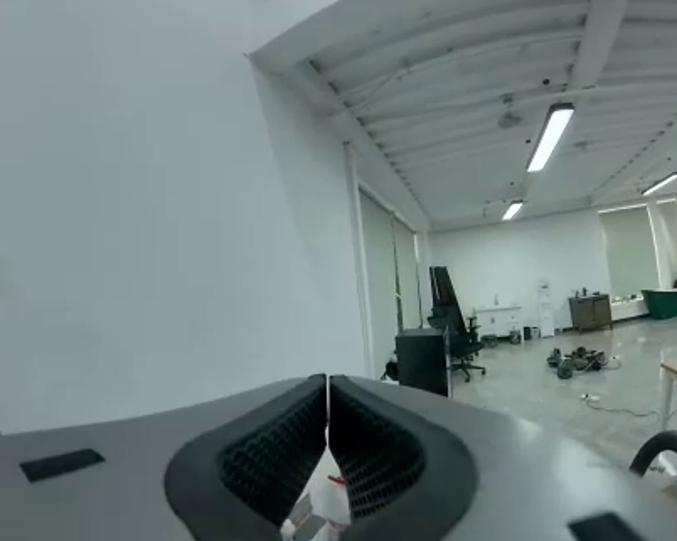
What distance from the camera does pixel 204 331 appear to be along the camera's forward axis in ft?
2.47

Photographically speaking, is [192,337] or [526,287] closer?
[192,337]

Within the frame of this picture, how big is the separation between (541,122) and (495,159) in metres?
0.82

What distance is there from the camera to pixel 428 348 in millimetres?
1915

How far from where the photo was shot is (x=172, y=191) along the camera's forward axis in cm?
68.4

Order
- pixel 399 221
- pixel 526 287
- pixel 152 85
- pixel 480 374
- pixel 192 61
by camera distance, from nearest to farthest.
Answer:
pixel 152 85 → pixel 192 61 → pixel 480 374 → pixel 399 221 → pixel 526 287

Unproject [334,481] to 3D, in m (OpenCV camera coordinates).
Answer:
(-0.011, 1.068, 1.095)

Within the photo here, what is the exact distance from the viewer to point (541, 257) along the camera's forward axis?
4.52 meters

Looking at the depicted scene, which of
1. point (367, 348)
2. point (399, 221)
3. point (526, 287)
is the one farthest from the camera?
point (526, 287)

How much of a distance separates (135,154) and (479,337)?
5907 mm

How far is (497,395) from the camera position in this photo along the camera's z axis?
2666 mm

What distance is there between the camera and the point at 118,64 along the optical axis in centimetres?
48.3

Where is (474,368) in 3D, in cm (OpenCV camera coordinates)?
(203.3, 148.1, 349.4)

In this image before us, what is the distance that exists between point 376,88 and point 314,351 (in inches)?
70.91

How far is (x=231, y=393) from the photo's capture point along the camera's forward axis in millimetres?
810

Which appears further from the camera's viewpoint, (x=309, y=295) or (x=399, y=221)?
(x=399, y=221)

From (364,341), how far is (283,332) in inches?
35.67

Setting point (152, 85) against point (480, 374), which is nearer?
point (152, 85)

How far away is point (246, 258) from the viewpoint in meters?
0.95

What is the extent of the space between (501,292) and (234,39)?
5.75 metres

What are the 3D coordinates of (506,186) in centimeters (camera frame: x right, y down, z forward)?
(266.9, -129.5, 350.9)

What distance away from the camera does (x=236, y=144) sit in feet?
3.07

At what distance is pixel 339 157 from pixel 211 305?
4.982ft
